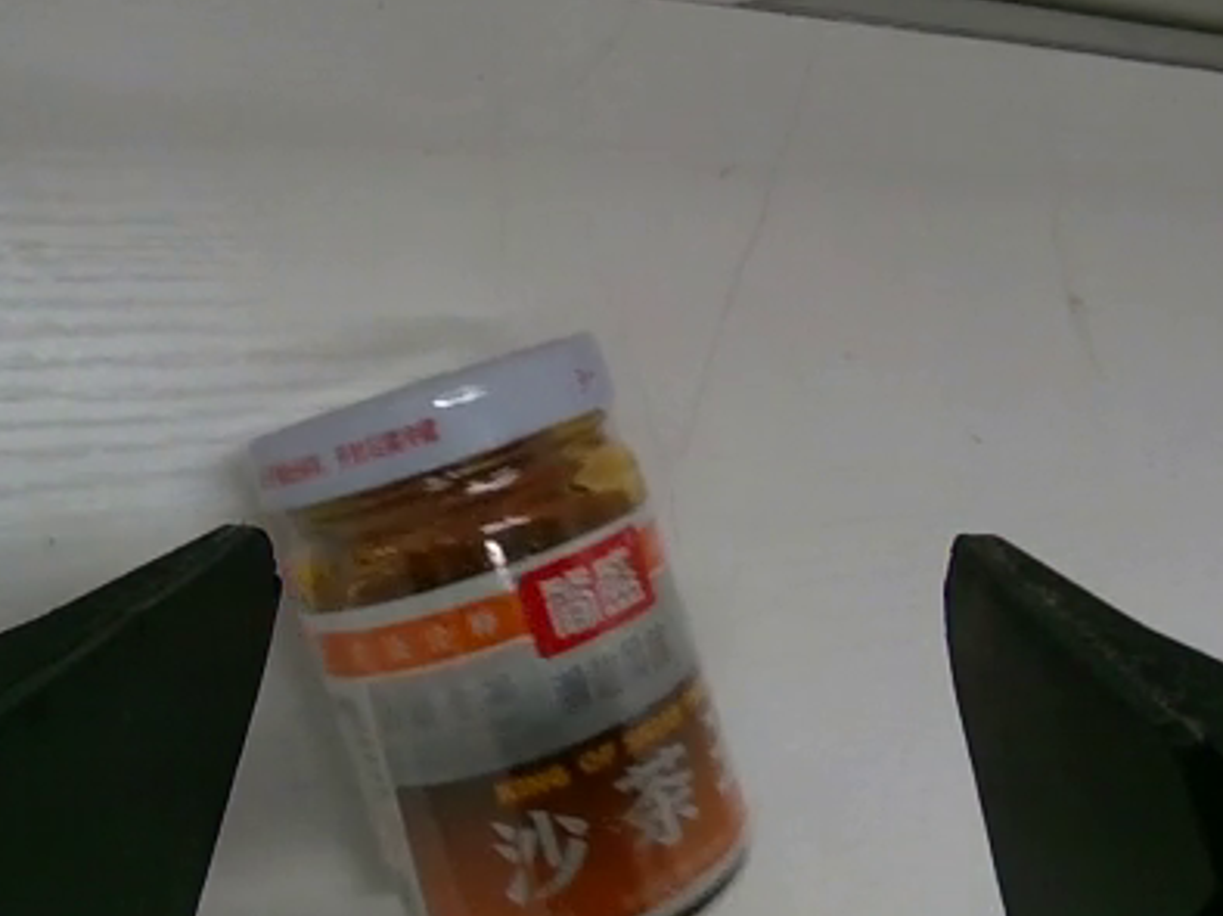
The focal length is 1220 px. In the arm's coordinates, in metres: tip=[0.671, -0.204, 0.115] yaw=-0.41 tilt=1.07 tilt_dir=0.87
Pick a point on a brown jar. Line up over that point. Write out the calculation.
Brown jar: at (473, 563)
Going straight down, the gripper lands at: (528, 559)
Gap right in the picture ≈ -0.006 m
Gap up in the picture ≈ -0.001 m
Picture right, in the arm's axes = (cos(yaw), sin(yaw)) = (cos(-0.41), sin(-0.41)) = (0.917, -0.399)
Picture up, in the arm's axes = (-sin(yaw), cos(yaw)) = (0.399, 0.917)
Move = gap right · picture right + gap up · picture up = -0.006 · (0.917, -0.399) + (-0.001) · (0.399, 0.917) = (-0.006, 0.001) m
Target = tip + move = (0.671, -0.204) + (-0.006, 0.001) = (0.665, -0.203) m
Distance to move = √((-0.006)² + 0.001²) = 0.006 m
Lined up before moving (within 0.02 m)? 0.006 < 0.02, so yes
